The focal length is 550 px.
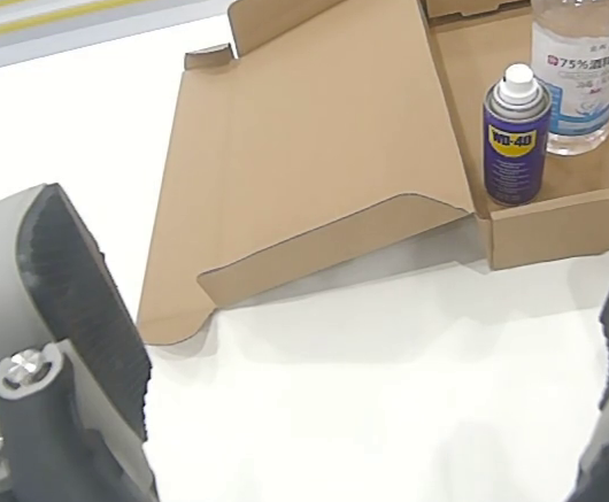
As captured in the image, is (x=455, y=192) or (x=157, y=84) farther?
(x=157, y=84)

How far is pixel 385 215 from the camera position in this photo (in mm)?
339

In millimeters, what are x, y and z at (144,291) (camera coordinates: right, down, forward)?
(-127, 32, 455)

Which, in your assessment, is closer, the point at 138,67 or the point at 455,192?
the point at 455,192

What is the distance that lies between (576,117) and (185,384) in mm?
342

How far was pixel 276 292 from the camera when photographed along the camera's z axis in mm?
428

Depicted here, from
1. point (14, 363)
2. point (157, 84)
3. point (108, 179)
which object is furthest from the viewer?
point (157, 84)

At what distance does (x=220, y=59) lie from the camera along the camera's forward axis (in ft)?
1.953

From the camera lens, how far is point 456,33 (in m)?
0.531

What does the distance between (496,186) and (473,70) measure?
0.158 meters

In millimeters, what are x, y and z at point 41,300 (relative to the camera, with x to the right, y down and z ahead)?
(-45, 8, 99)

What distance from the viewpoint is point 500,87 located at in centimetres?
33.7

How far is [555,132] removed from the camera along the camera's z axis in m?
0.398

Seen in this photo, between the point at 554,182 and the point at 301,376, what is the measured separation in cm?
24.0

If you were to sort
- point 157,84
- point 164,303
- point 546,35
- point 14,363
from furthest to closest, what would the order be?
point 157,84, point 164,303, point 546,35, point 14,363

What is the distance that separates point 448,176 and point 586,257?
116 mm

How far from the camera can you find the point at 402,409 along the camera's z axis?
14.02 inches

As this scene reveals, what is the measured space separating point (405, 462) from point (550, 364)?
109 millimetres

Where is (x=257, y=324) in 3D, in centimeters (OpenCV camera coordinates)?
(-3.4, 5.4, 41.8)

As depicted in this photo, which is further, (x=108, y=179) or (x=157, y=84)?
(x=157, y=84)

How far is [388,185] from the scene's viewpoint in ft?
1.262

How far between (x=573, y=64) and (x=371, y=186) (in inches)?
6.31

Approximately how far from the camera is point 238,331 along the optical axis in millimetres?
419
